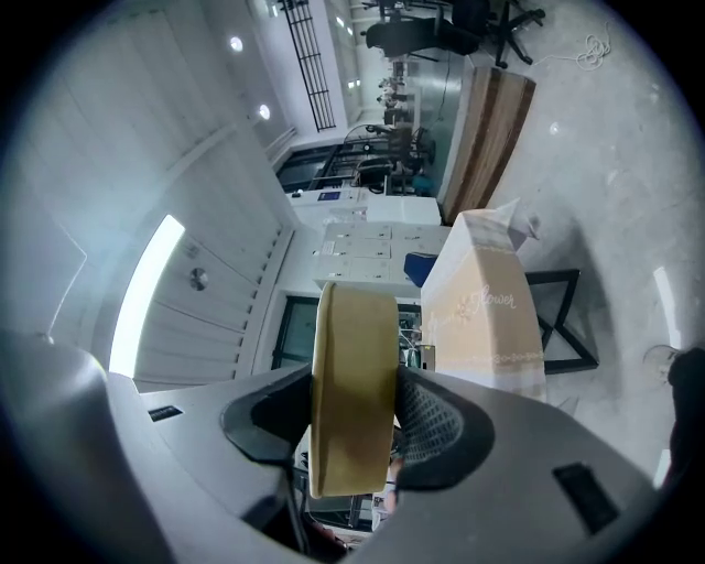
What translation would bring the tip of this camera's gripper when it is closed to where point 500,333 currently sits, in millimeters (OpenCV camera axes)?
(426, 90, 281)

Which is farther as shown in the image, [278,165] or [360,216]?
[278,165]

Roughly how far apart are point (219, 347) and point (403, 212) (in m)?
3.479

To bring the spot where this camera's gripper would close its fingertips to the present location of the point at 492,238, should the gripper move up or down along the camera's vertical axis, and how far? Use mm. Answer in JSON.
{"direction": "up", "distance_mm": 231}

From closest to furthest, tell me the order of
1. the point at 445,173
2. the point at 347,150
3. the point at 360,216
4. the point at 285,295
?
the point at 445,173
the point at 360,216
the point at 285,295
the point at 347,150

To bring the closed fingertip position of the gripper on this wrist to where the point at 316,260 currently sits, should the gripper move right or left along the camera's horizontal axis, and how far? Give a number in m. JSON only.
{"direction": "left", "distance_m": 0.573}

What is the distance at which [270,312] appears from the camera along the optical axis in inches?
105.34

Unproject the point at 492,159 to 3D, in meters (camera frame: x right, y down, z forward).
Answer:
(1.348, -1.240, 1.138)

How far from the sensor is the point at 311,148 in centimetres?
599.5

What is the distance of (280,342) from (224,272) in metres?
1.552

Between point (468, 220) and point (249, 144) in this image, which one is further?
point (249, 144)

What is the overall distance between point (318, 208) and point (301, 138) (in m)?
5.763

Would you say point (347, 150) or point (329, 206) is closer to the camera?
point (329, 206)

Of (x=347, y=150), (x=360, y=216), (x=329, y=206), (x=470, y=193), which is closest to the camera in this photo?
(x=470, y=193)

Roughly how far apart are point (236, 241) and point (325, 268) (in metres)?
1.483

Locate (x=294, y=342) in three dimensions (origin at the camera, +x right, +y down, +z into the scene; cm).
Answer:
(-114.2, 106.6, 288.5)

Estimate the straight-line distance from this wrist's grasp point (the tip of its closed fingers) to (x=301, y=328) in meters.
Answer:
3.155

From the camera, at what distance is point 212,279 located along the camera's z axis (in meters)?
1.825

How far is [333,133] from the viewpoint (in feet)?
18.710

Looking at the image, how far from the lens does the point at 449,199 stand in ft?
7.040

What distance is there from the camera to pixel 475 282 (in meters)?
0.509

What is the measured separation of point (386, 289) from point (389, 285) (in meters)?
0.122

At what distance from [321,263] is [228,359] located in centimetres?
206.1

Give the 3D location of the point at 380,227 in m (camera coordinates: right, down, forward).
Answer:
(0.369, -0.876, 2.483)

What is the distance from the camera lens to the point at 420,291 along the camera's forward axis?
219.8cm

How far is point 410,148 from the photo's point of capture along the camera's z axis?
3.268 m

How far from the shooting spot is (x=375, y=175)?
144.65 inches
